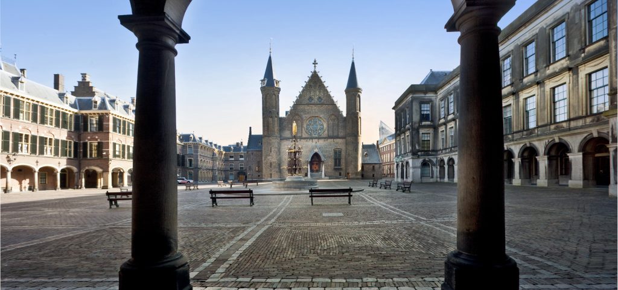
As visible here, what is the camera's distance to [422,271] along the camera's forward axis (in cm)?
499

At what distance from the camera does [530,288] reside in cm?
421

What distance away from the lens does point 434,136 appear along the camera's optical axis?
142 ft

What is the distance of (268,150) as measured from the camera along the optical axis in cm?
5756

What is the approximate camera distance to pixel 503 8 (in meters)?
3.60

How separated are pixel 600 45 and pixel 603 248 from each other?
1826cm

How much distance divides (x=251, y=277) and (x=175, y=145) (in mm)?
2244

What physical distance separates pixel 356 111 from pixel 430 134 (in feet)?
58.8

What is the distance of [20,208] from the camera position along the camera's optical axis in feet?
51.2

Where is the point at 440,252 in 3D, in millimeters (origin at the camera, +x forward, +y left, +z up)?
(6035, -2484, -2035)

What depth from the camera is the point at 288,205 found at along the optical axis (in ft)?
49.8

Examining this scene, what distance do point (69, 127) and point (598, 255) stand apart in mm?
46897

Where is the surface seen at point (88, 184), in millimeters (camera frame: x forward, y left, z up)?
(41250, 28402, -5051)

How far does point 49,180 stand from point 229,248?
4117 cm

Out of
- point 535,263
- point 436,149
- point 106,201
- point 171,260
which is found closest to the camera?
point 171,260

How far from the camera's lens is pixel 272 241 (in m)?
7.17

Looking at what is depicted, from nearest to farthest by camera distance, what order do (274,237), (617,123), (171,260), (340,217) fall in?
(171,260), (274,237), (340,217), (617,123)

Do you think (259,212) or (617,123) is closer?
(259,212)

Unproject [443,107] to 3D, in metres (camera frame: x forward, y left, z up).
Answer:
(41.38, -17.34, 4.91)

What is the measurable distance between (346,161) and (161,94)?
184ft

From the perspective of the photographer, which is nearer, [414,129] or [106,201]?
[106,201]

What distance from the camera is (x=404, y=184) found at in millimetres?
23312

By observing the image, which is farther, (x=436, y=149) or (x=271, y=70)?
(x=271, y=70)
